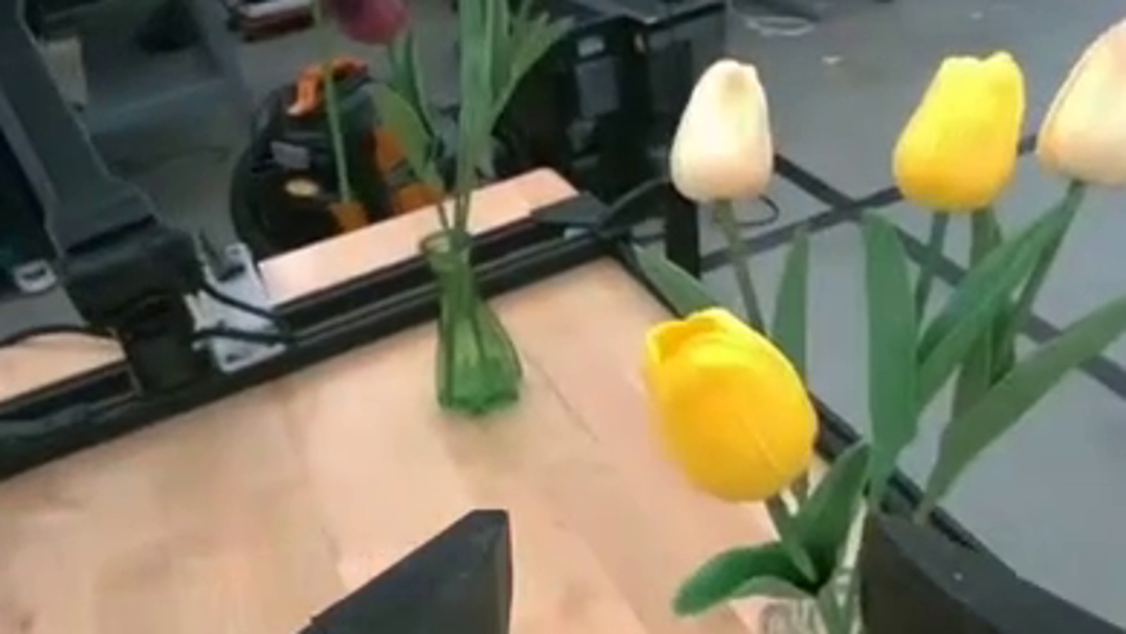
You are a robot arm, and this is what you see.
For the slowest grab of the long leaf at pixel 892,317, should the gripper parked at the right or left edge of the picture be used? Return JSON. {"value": "left"}
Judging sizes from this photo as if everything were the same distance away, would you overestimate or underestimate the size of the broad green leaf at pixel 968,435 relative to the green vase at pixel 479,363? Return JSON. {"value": "overestimate"}
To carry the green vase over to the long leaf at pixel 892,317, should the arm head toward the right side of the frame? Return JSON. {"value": "yes"}
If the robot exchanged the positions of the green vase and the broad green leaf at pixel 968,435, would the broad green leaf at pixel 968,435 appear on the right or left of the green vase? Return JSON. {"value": "left"}
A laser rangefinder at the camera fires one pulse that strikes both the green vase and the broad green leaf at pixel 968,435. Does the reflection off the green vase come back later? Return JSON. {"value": "yes"}
